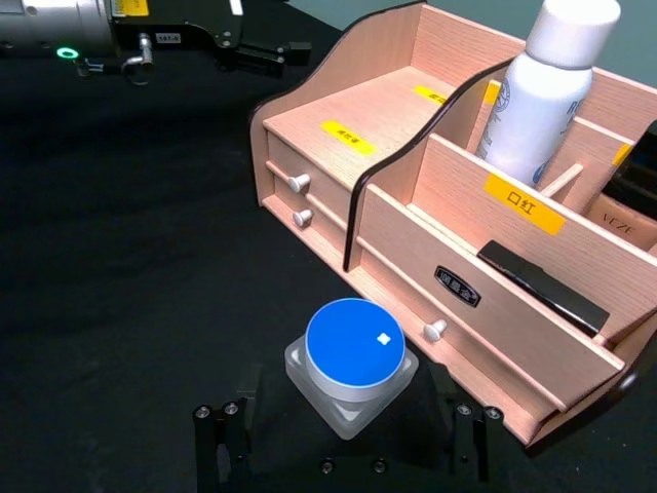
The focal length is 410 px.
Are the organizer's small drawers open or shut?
The small drawers are shut.
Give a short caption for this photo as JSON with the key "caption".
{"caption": "A robot gripper near a blue-lidded jar beside a wooden cosmetics organizer"}
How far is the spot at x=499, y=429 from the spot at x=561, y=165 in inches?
A string stretched from the spot at x=499, y=429 to the spot at x=561, y=165 would measure 8.0 in.
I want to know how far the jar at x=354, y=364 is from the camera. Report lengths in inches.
In this image, the depth of the jar at x=354, y=364 is roughly 8.2 in.
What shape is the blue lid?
Round, like a disc
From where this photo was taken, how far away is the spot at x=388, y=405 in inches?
The spot at x=388, y=405 is at a depth of 9.9 in.
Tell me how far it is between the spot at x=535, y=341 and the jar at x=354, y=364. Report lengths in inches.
The spot at x=535, y=341 and the jar at x=354, y=364 sit about 3.6 in from each other.
